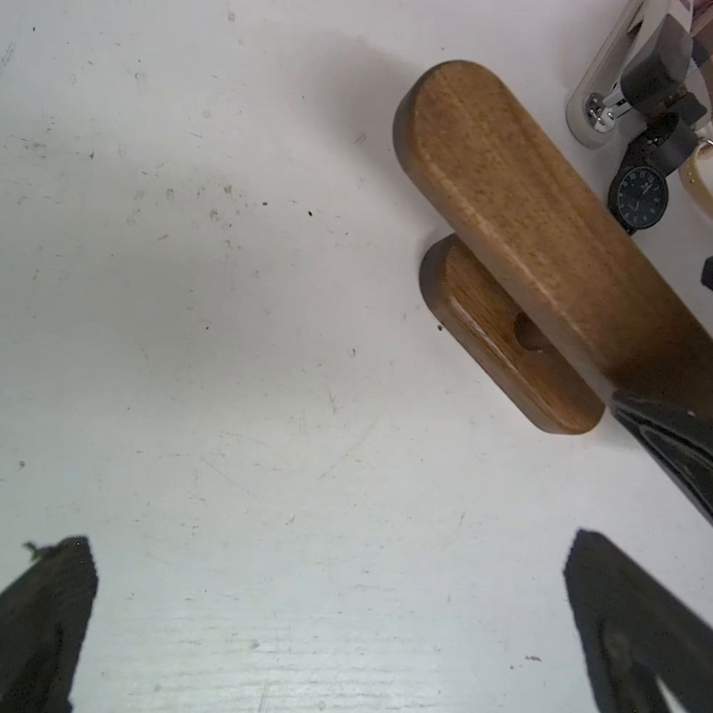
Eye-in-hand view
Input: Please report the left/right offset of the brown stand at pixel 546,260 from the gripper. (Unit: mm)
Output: 84 to the right
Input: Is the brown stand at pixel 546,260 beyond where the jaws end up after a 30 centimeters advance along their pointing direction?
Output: no
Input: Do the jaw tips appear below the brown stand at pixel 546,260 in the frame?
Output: yes
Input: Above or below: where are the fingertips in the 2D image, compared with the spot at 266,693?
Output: above
